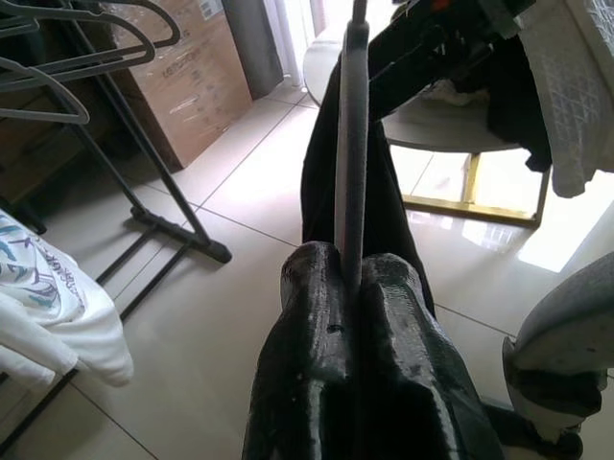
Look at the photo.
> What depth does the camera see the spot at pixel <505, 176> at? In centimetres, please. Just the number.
105.3
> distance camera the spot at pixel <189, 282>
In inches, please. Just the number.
37.4
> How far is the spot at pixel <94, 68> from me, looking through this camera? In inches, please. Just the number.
22.4
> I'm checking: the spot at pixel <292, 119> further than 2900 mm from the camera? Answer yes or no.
no
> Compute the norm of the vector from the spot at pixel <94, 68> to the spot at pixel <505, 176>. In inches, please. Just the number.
39.0
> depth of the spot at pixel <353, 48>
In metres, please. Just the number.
0.093
